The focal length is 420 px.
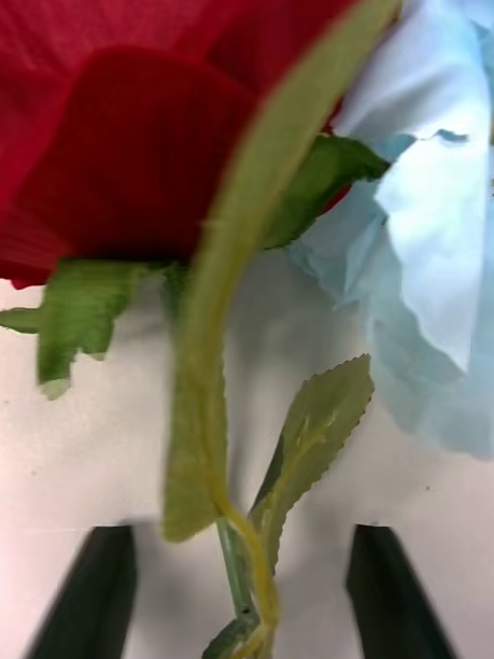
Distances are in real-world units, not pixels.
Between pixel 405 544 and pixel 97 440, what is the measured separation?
85 millimetres

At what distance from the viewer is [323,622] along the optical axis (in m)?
0.108

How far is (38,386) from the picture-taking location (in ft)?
0.355

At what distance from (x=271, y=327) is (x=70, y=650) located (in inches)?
3.08

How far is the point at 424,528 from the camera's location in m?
0.112

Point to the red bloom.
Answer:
(129,145)

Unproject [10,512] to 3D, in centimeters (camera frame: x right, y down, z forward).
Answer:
(-6.0, 4.6, 10.5)

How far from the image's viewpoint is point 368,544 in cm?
9.2

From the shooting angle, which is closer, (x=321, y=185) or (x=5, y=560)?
(x=321, y=185)

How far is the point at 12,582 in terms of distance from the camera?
0.340ft

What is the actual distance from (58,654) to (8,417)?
0.059m

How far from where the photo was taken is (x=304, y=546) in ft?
0.358

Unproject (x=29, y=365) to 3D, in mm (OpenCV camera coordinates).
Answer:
(-56, 9, 109)

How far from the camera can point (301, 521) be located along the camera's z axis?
11.0cm

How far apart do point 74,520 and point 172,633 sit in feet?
0.123

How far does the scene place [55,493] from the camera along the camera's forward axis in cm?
10.6
